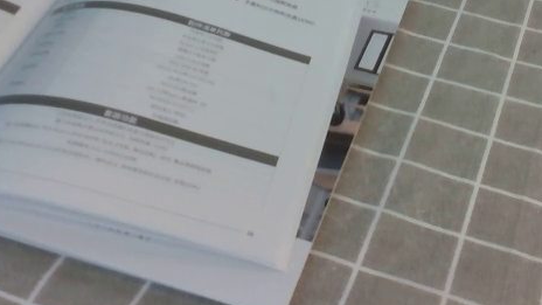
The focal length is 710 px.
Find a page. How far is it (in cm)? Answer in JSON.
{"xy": [166, 103], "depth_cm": 40.5}
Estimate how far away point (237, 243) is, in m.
0.359
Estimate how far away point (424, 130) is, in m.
0.443
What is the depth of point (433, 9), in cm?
52.4
